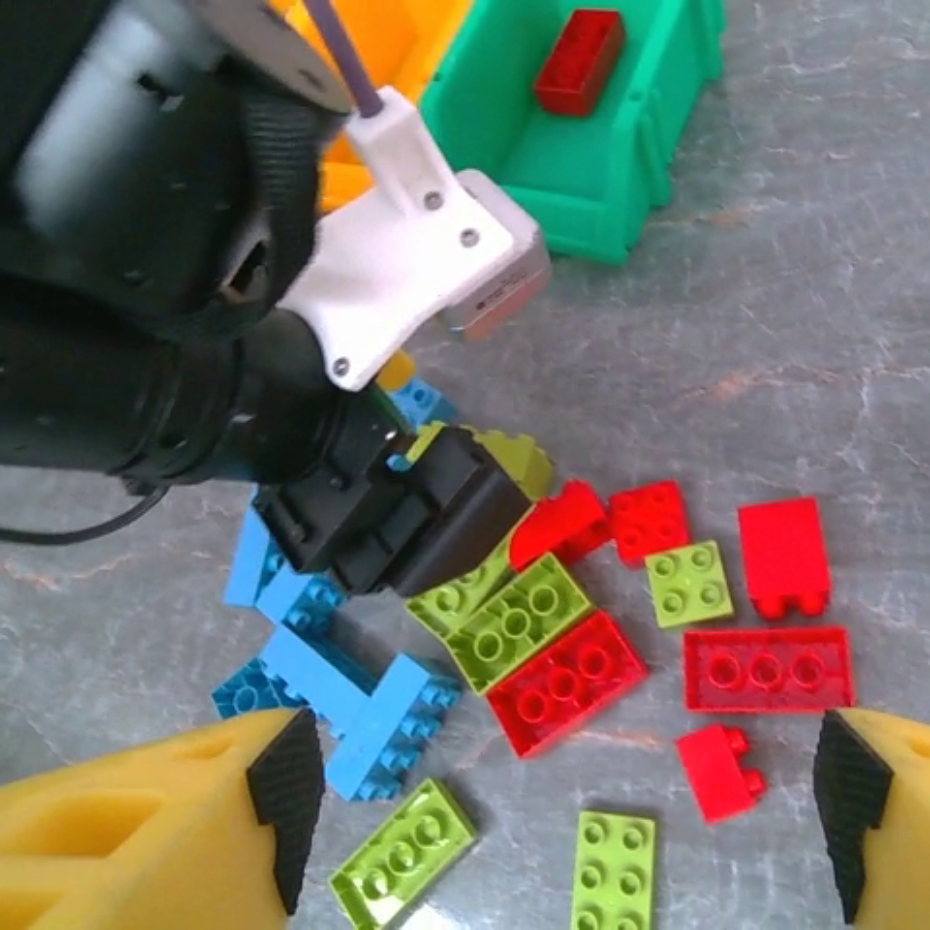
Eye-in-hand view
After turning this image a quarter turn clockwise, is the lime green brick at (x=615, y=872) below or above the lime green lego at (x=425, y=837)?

below

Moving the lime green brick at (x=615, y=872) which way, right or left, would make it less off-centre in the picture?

left

